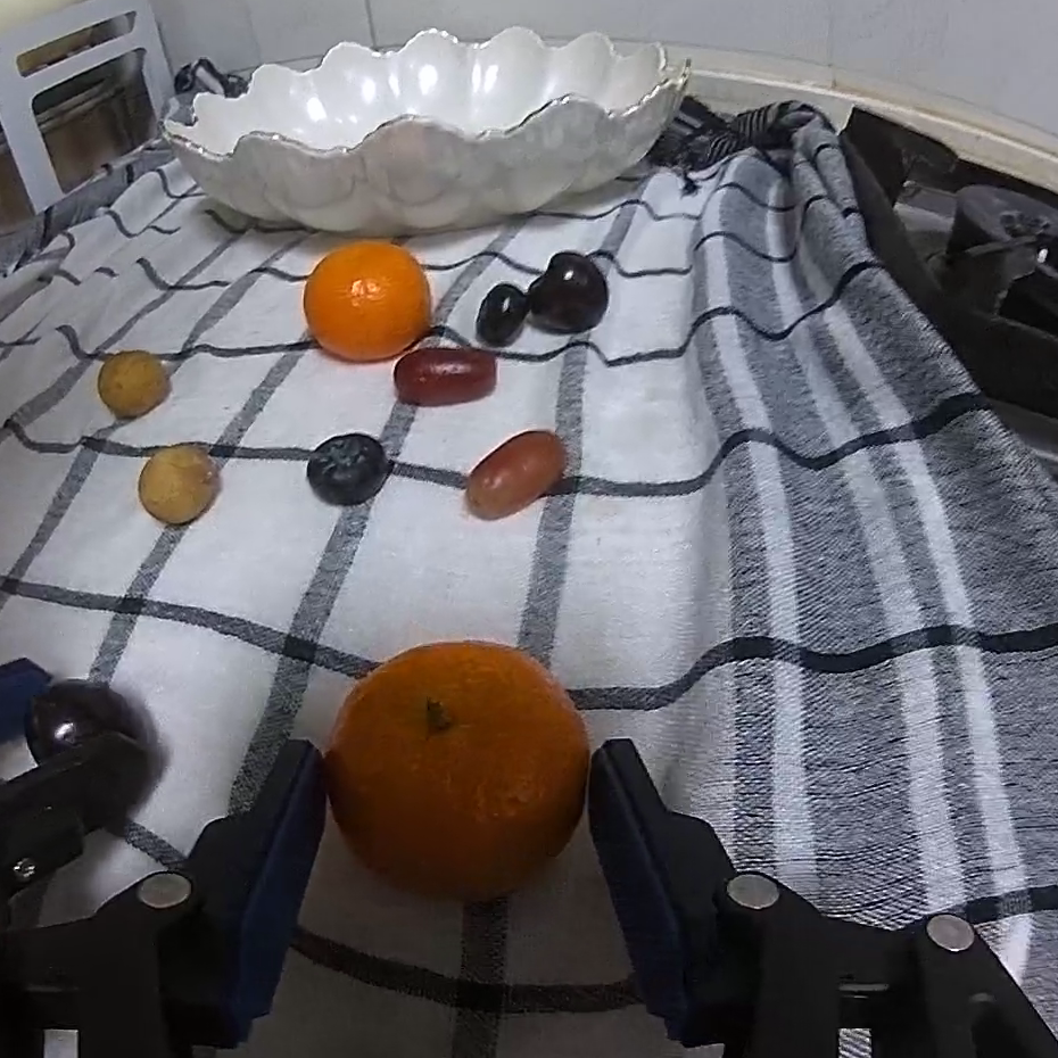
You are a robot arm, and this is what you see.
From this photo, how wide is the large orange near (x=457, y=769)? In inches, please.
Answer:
About 1.7 in.
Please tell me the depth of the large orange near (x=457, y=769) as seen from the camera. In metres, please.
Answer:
Its depth is about 0.103 m.
